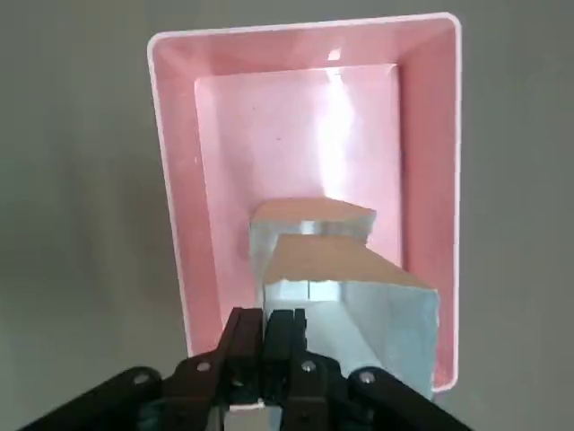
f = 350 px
Pixel (534, 220) lies at roughly 39.4 cm from the camera.
From the viewpoint of this photo, pixel (63, 312) is 39.4 cm away.
Checking pixel (303, 59) against pixel (518, 400), the one with less depth is pixel (303, 59).
Taking depth into account, pixel (518, 400) and pixel (534, 220) are 23.0 cm apart.
In this image, the depth of pixel (101, 74) is roughly 35.3 cm.
